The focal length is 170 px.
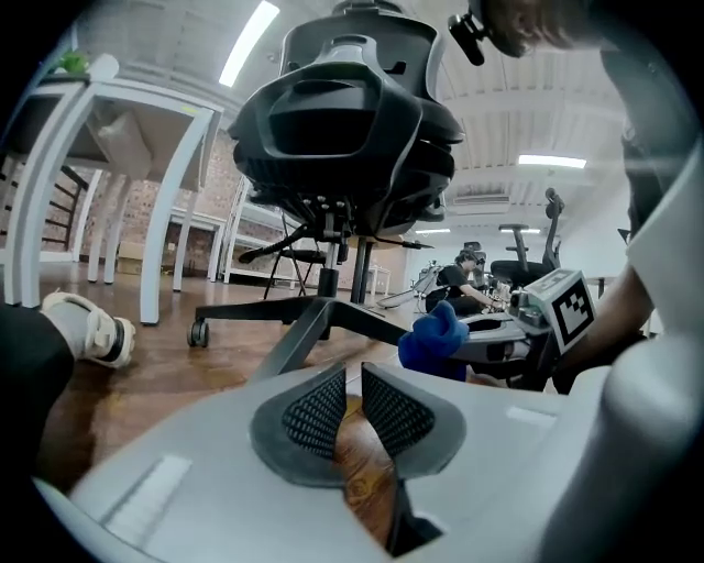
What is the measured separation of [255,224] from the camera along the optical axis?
245.1cm

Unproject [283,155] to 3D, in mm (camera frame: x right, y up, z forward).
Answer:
(-91, 166, 179)

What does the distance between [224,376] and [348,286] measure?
393.9cm

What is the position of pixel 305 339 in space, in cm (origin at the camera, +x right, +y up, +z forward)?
(-6.9, -8.5, 23.2)

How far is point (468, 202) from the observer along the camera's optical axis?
371.9 centimetres

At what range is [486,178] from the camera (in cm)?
284.0

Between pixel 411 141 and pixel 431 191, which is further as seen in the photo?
pixel 431 191

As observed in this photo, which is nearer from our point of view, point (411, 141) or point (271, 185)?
point (411, 141)

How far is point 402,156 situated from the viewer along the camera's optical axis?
178mm

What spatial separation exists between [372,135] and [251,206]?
8.310ft

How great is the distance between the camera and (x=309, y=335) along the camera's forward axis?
0.25 meters

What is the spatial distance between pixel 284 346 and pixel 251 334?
37.6 centimetres

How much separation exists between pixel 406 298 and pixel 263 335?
151.6 centimetres

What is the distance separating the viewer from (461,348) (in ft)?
0.52

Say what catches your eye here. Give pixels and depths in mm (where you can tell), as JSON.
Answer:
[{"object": "cloth", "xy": [436, 340], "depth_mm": 154}, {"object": "chair leg", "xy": [295, 334], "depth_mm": 231}, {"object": "caster", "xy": [198, 332]}]

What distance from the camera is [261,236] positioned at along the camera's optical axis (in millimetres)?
2552

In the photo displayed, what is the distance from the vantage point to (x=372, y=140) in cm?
16.0

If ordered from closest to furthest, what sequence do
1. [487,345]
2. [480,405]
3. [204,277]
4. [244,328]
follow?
1. [480,405]
2. [487,345]
3. [244,328]
4. [204,277]
